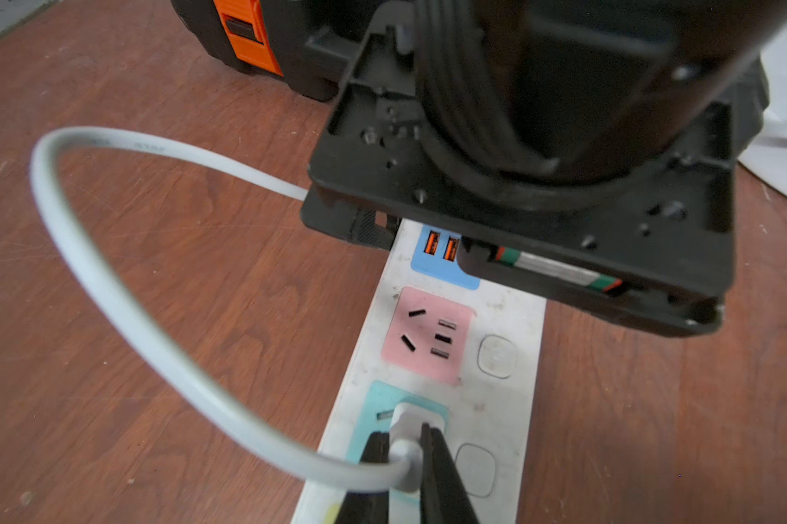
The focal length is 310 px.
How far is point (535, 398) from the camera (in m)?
0.155
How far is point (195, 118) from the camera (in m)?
0.231
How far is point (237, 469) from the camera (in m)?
0.143
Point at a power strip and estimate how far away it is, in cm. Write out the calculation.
Location: (482, 403)
Edge pixels: (354, 350), (530, 414)
Apparent span = √((530 − 354)² + (414 − 350)²) = 187 px
Physical span ≈ 7.8 cm
Distance from the camera = focal length × physical span / apparent span = 310 × 7.8 / 187 = 12.9 cm
